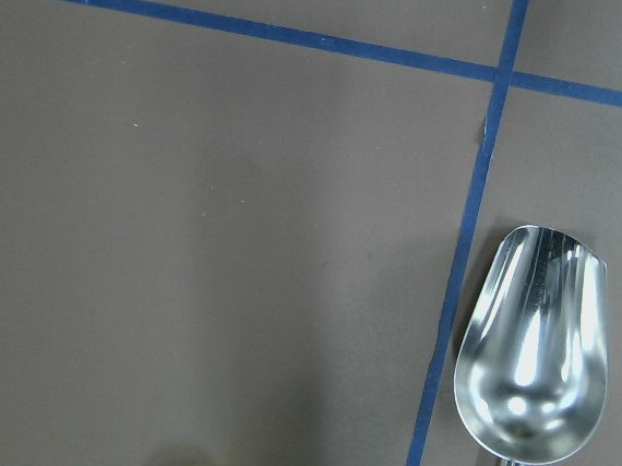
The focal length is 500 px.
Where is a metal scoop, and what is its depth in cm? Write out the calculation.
Pixel: (529, 379)
Edges: (462, 345), (606, 345)
Span in the image = 606 - 462 = 144 px
True span ≈ 9.7 cm
Distance = focal length · true span / span in the image = 500 · 9.7 / 144 = 33.7 cm
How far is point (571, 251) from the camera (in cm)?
34.0
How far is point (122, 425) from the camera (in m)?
0.38
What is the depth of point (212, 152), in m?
0.35
